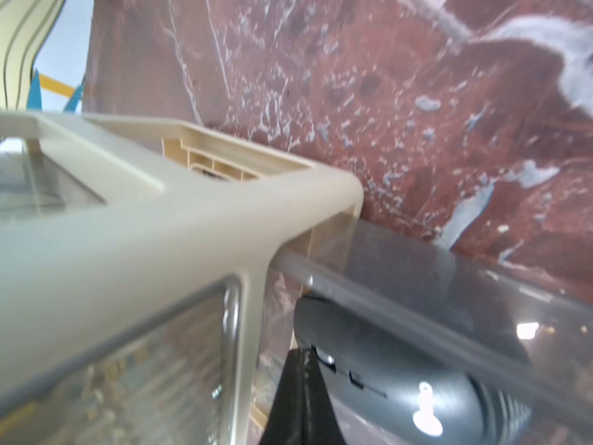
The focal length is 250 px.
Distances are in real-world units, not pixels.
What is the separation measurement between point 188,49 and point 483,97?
0.194 meters

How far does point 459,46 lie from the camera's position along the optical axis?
9.6cm

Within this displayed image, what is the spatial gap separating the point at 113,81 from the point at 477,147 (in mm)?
333

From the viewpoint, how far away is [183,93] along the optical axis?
201 mm

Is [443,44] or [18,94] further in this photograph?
[18,94]

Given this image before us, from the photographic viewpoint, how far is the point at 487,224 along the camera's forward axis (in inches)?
4.11

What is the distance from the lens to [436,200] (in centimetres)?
11.3

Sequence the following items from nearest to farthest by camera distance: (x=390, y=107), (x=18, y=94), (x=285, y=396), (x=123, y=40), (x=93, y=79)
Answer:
(x=285, y=396)
(x=390, y=107)
(x=123, y=40)
(x=93, y=79)
(x=18, y=94)

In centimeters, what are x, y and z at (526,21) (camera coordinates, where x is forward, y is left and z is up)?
(8.5, -7.9, 6.5)

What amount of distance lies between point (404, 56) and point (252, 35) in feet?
0.307

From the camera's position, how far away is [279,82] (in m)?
0.147

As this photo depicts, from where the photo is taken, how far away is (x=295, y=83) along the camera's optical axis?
141mm

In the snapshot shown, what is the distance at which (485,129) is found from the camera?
98 mm

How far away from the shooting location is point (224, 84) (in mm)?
173

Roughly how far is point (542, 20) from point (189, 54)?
202mm

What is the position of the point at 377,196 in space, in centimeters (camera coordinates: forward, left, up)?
(12.9, -4.2, 1.3)

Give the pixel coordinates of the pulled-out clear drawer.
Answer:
(372, 296)

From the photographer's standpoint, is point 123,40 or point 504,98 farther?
point 123,40
